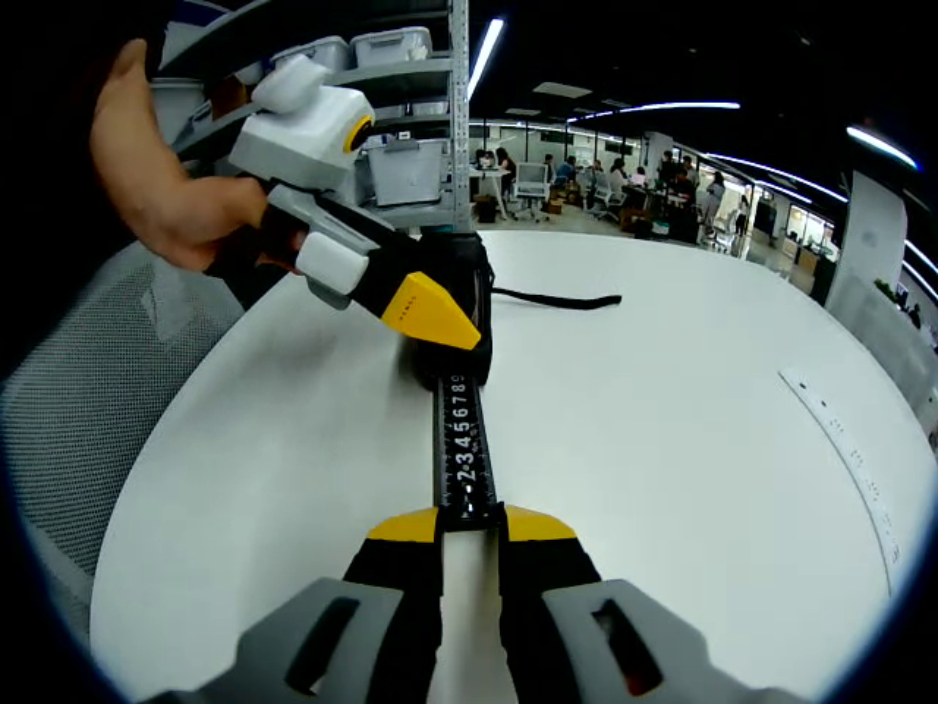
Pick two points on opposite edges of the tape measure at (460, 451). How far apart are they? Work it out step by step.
Actual size ≈ 2.4 cm
Edge pixels: (436, 453), (487, 450)
Size in the image = √((487 - 436)² + (453 - 450)²) = 51 px
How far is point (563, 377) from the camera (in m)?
0.199
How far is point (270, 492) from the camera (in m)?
0.126
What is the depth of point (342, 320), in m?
0.268
